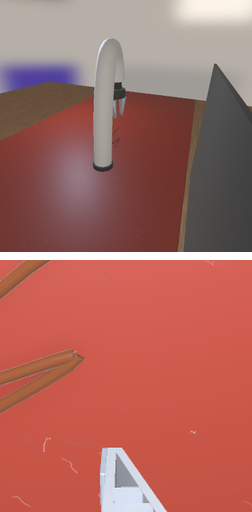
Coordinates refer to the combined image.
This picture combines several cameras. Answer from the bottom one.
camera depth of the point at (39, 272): 273 millimeters
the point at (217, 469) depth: 317 millimeters
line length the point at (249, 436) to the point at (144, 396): 63 millimeters
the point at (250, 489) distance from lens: 323 millimeters
